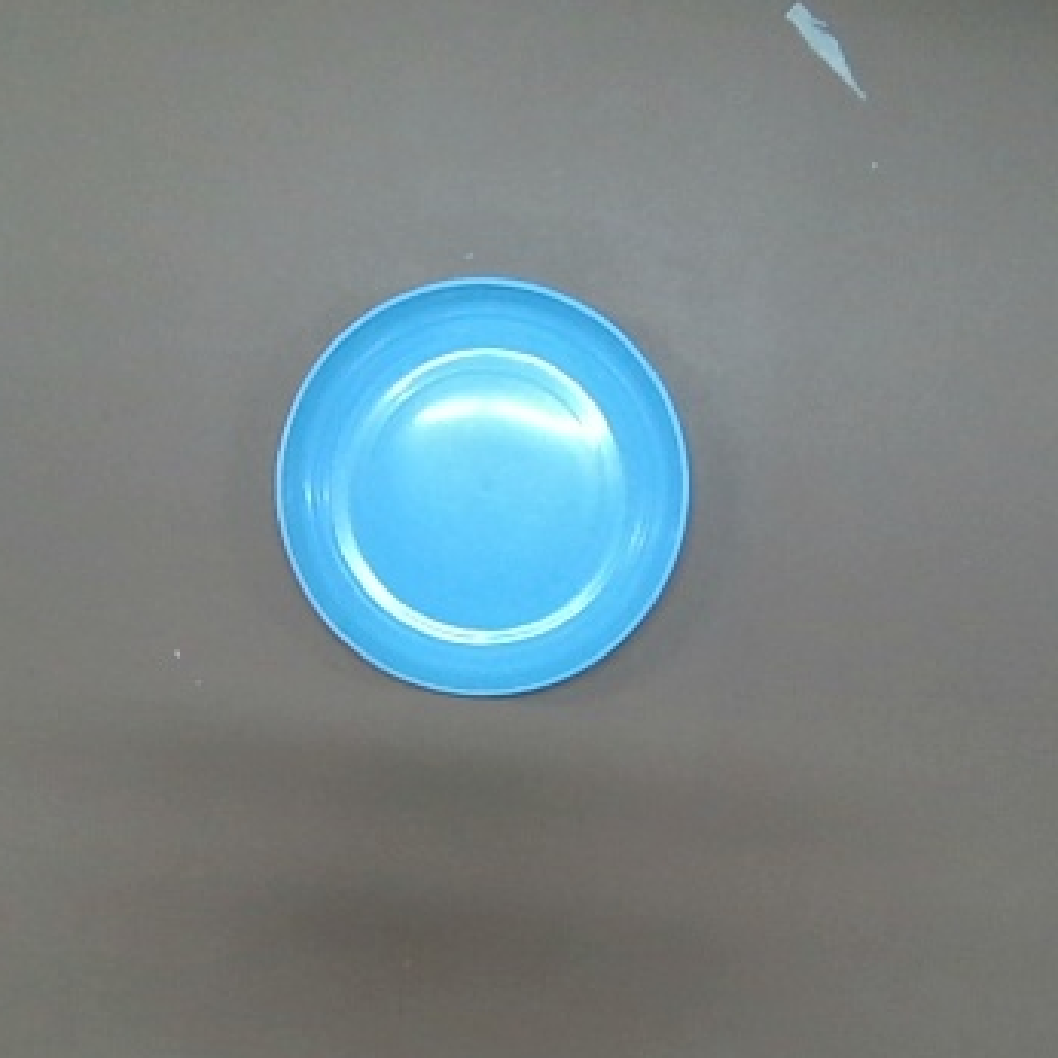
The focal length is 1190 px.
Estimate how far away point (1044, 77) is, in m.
0.54
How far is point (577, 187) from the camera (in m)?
0.56
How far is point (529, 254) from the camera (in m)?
0.56
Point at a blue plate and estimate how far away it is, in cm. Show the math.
Pixel: (483, 464)
Endpoints: (483, 278), (483, 693)
Apparent span = 693 - 278 = 415 px
Real span ≈ 19.7 cm
Distance = focal length · real span / apparent span = 1190 · 19.7 / 415 = 56.5 cm
